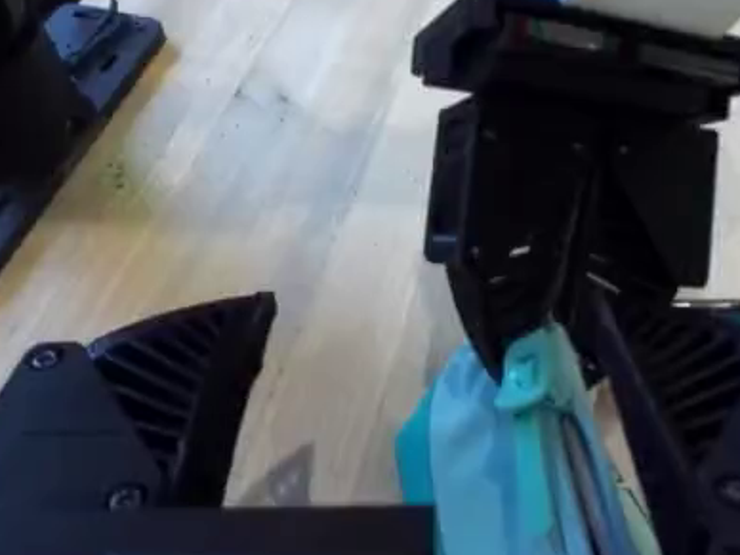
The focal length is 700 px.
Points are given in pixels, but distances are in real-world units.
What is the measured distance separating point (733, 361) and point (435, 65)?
0.125 m

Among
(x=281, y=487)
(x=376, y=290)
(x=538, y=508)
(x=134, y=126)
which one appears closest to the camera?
(x=538, y=508)

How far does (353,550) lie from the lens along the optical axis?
0.315ft

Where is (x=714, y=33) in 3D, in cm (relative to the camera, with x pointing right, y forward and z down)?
(10.3, 19.8, -7.3)

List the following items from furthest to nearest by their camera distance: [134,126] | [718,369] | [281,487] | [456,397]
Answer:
[134,126] > [281,487] > [456,397] > [718,369]

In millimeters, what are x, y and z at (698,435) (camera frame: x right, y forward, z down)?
(59, 123, 29)

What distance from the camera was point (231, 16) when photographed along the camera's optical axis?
45.6 centimetres

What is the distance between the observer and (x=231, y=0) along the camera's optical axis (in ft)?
1.525

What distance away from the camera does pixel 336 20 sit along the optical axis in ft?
1.484

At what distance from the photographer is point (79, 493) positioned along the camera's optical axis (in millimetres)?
115

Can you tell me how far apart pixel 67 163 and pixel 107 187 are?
25 millimetres

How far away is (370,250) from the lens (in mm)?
353

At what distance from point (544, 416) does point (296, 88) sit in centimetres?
28.6

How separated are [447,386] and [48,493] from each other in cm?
17.2

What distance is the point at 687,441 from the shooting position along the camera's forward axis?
123 millimetres

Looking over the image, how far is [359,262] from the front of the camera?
1.147 ft

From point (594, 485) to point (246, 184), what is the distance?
0.252 metres

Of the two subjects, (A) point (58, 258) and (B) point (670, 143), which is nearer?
(B) point (670, 143)

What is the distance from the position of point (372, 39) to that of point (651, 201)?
0.275m

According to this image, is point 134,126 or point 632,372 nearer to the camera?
point 632,372

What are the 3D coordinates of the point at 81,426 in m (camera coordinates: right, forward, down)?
(-0.051, 0.130, 0.026)

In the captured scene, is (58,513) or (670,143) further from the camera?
(670,143)

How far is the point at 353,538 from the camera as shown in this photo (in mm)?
98
